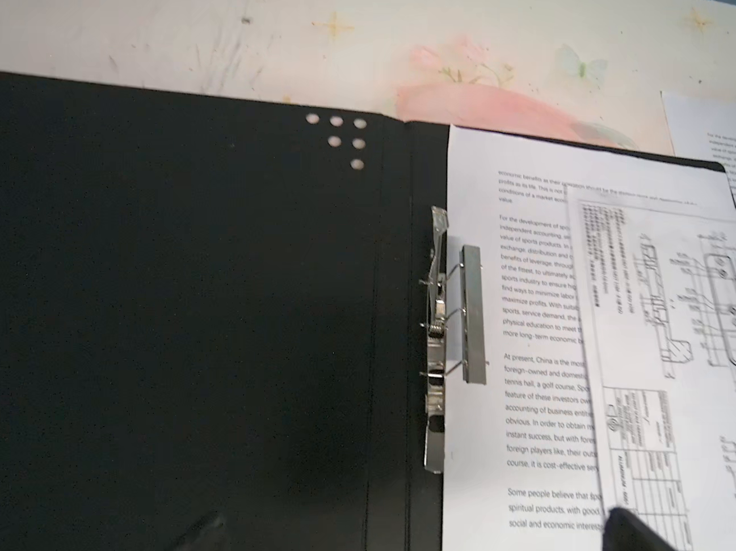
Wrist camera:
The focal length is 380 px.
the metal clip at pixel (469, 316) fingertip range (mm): 115
